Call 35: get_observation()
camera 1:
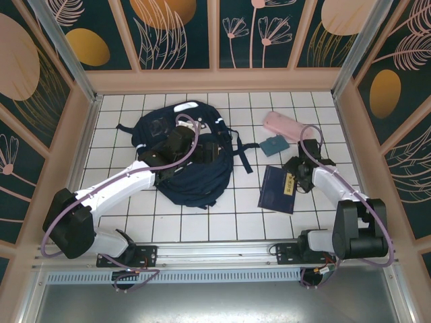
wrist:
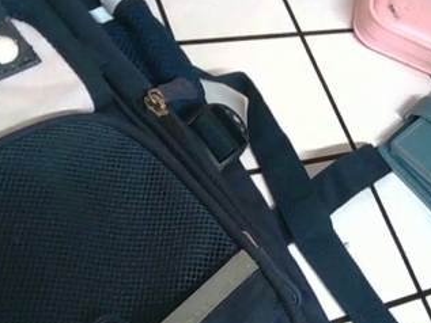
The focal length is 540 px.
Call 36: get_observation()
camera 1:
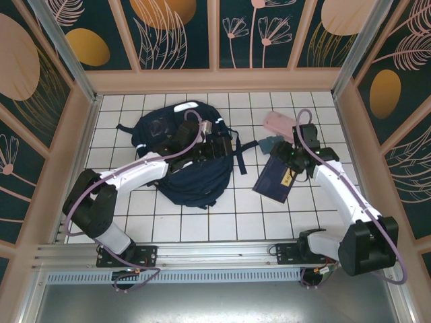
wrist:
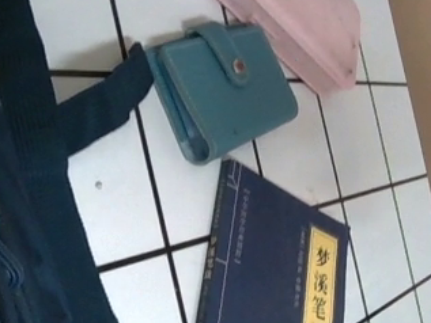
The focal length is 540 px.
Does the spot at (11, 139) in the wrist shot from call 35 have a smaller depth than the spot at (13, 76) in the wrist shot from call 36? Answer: yep
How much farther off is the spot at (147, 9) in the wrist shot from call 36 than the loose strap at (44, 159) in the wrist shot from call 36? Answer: ~88 millimeters
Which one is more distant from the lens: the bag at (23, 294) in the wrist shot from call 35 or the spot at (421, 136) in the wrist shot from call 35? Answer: the spot at (421, 136) in the wrist shot from call 35
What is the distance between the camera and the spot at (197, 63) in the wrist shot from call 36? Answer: ~326 millimeters
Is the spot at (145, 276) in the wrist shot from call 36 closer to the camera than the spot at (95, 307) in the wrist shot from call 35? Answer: nope
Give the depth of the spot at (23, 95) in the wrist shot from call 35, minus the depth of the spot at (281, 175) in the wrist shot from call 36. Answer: -165 millimeters
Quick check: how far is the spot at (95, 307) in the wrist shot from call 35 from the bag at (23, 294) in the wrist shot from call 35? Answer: ~26 millimeters
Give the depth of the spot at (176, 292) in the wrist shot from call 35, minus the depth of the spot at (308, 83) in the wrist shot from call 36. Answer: -238 millimeters
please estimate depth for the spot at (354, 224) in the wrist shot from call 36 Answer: ~456 millimeters
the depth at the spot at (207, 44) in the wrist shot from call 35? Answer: ~371 millimeters
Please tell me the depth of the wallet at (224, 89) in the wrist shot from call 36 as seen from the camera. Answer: ~337 millimeters
